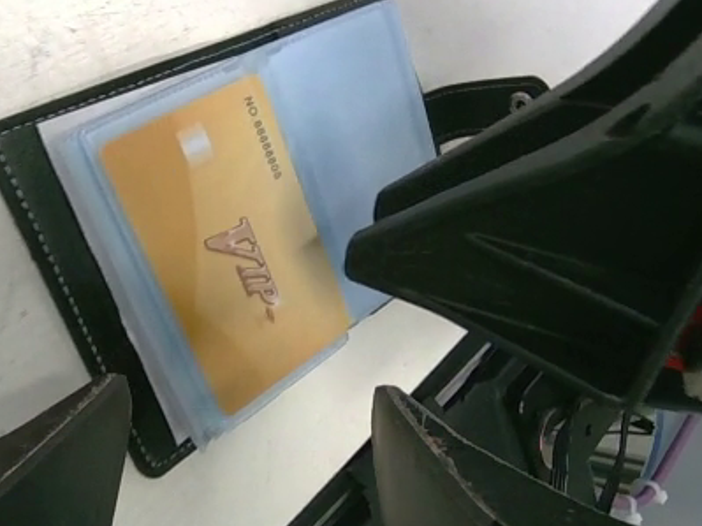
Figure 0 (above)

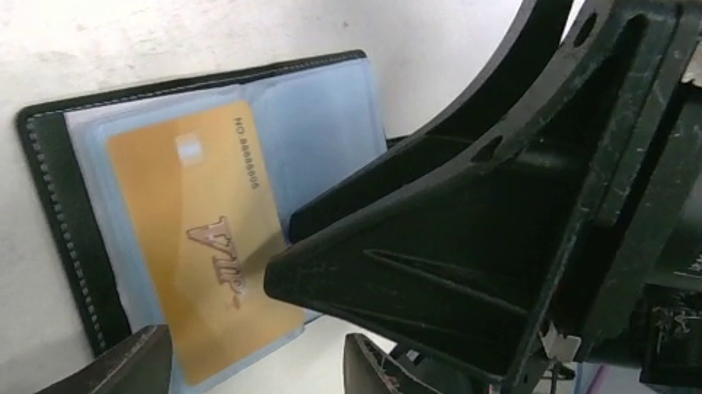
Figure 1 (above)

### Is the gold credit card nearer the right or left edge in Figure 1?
left

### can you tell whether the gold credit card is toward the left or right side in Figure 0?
left

